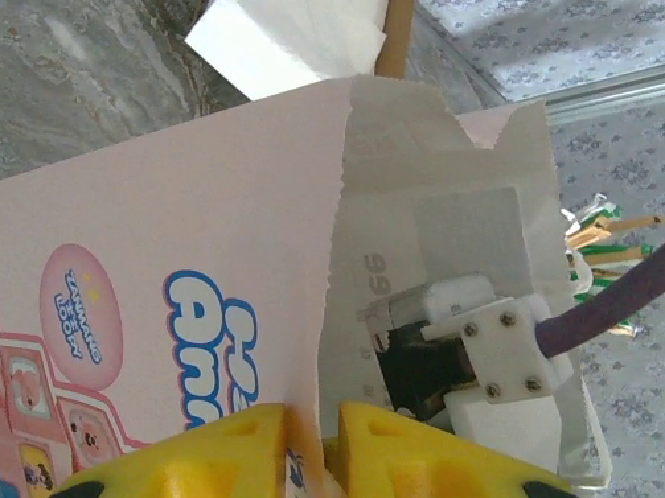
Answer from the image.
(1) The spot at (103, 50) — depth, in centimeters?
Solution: 36.1 cm from the camera.
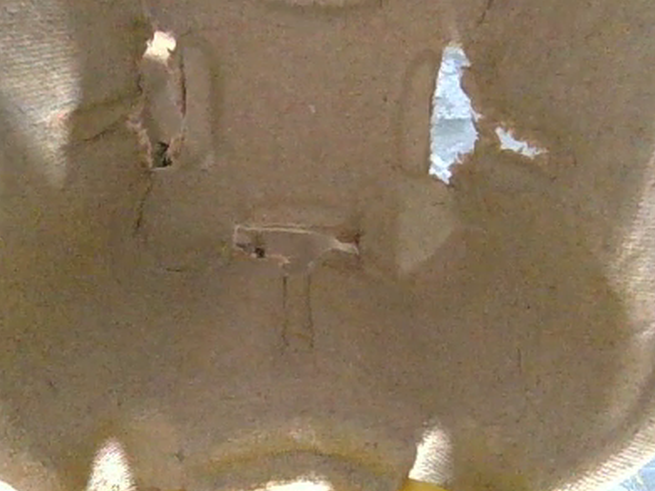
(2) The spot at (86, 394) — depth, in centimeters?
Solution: 8.9 cm from the camera.
